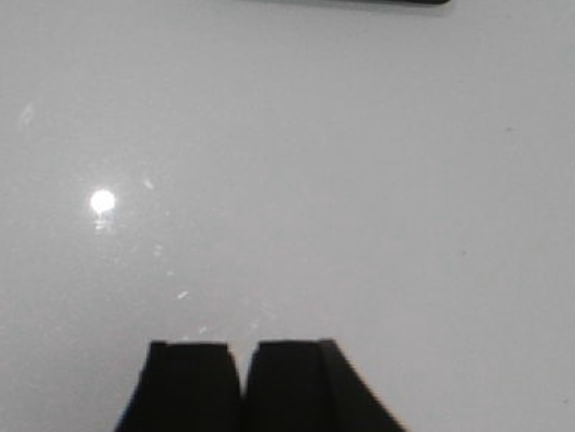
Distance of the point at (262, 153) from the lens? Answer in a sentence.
The point at (262, 153) has a depth from the camera of 15.9 inches.

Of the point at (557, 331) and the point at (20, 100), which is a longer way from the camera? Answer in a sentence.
In this photo, of the point at (557, 331) and the point at (20, 100), the more distant one is the point at (20, 100).

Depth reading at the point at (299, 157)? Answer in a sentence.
In this image, the depth of the point at (299, 157) is roughly 15.9 inches.

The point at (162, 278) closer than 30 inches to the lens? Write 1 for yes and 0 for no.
1

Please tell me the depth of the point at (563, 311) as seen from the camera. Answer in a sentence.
Seen from the camera, the point at (563, 311) lies at a depth of 14.4 inches.

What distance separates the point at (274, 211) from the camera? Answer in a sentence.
Looking through the camera, the point at (274, 211) is about 15.2 inches away.

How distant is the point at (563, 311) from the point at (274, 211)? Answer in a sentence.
The 3D distance between the point at (274, 211) and the point at (563, 311) comes to 5.8 inches.

